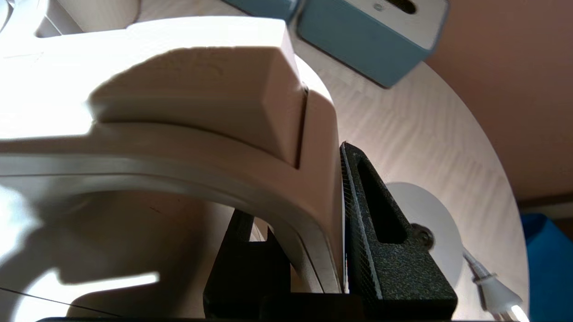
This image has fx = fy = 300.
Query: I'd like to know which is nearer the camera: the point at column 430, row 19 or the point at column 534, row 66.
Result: the point at column 430, row 19
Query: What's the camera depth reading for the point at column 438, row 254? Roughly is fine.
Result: 34 centimeters
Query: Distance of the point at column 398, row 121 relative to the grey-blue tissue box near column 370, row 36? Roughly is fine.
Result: 12 centimeters
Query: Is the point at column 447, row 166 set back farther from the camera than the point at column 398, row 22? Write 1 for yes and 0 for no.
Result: 1
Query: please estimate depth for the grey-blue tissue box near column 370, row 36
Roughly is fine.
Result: 37 centimeters
